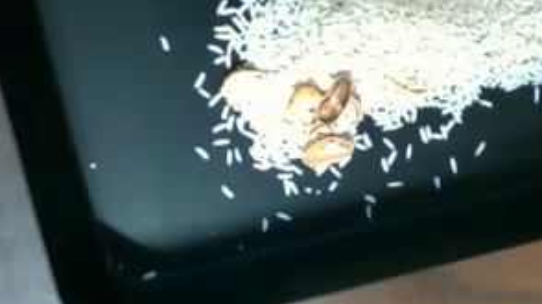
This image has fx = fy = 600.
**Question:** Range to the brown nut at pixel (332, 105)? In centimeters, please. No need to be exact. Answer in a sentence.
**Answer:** Along the camera's viewing axis, the brown nut at pixel (332, 105) is 25 cm out.

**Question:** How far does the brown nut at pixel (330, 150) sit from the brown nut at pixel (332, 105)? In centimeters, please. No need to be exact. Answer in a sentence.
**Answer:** From the brown nut at pixel (332, 105) to the brown nut at pixel (330, 150) it is 2 cm.

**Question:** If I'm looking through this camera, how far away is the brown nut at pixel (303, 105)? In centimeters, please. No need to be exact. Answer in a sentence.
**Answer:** The brown nut at pixel (303, 105) lies at roughly 25 cm from the camera.

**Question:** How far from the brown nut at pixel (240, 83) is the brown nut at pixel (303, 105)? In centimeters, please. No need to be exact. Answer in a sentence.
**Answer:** The Euclidean distance from the brown nut at pixel (303, 105) to the brown nut at pixel (240, 83) measures 3 cm.

